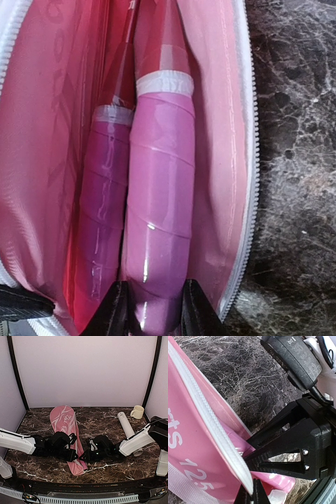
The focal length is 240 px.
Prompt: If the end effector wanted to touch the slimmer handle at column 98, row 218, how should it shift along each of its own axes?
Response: left: 2.3 centimetres / up: 2.8 centimetres / forward: 1.5 centimetres

